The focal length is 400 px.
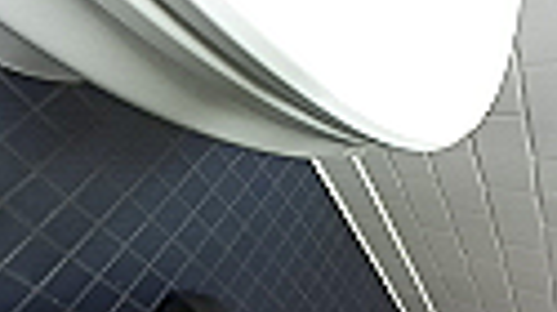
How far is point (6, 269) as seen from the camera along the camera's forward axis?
0.485 meters

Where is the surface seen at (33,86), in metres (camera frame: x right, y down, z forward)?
(-0.294, -0.082, 0.505)

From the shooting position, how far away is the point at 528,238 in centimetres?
68.0

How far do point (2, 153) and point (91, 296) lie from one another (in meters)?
0.216

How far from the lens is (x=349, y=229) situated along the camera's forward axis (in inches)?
38.75

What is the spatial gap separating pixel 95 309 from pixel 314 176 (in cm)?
49.3

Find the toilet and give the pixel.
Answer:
(162, 55)

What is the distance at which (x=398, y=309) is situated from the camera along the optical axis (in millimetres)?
1191

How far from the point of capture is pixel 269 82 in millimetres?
144

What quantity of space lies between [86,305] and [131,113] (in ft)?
0.889

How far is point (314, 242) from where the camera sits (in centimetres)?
88.6

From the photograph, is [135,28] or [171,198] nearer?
[135,28]

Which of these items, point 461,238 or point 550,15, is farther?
point 461,238

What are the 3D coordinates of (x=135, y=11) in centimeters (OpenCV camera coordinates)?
(-4.1, -4.2, 12.1)

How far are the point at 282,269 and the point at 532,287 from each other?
1.685 ft

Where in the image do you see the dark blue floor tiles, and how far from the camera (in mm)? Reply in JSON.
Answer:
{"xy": [95, 211], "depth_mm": 556}

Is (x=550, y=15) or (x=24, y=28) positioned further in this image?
(x=550, y=15)

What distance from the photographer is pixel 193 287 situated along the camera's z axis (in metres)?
0.667

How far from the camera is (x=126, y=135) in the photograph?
0.586m
